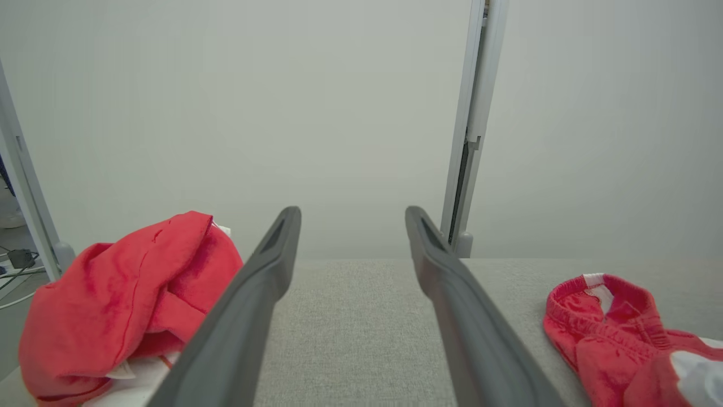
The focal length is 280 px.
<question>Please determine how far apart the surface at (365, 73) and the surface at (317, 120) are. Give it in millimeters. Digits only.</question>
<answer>144</answer>
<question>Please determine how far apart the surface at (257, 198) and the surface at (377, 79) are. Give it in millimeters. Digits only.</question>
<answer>394</answer>
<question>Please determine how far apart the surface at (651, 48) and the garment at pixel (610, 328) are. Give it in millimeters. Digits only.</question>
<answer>759</answer>
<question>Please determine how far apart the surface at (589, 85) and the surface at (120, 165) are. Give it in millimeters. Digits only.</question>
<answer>1117</answer>
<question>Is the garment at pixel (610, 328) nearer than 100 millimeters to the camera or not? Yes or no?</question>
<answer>No.</answer>
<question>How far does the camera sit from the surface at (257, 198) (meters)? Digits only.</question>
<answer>0.675</answer>
